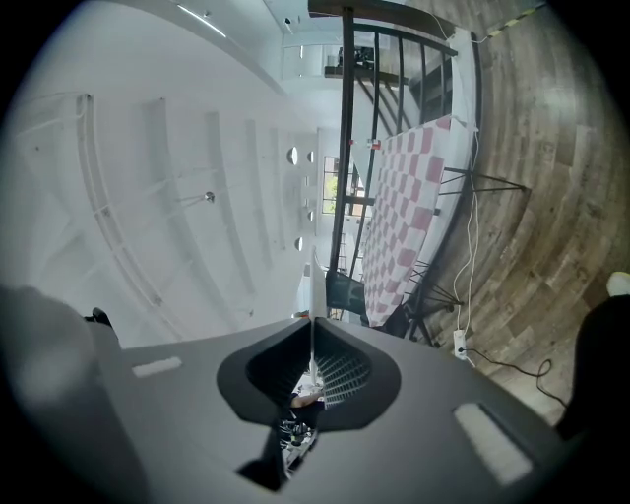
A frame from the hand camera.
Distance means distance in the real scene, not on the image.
**Question:** How much is the distance from the spot at pixel (x=405, y=326) to the spot at pixel (x=402, y=161)? A rough figure will do. Don't use digits.
**Answer:** One hundred twenty centimetres.

**Question:** How much is the distance from the spot at pixel (x=417, y=147) to the spot at pixel (x=432, y=167)? A rough figure will do. Don't use digits.
**Answer:** Thirteen centimetres.

**Question:** How much is the distance from the spot at pixel (x=445, y=306) to the spot at pixel (x=405, y=221)? A rough figure will do. Don't use digits.
**Answer:** One hundred four centimetres.

